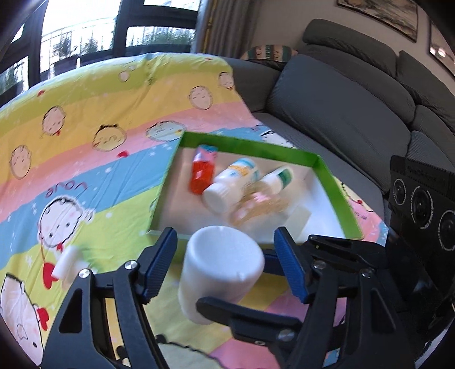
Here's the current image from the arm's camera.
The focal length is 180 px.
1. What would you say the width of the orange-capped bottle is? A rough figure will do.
around 3 centimetres
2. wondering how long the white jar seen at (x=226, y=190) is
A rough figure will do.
around 11 centimetres
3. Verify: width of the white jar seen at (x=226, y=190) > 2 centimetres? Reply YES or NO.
YES
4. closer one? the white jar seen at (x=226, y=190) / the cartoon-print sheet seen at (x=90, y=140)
the white jar
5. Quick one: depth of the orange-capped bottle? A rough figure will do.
around 27 centimetres
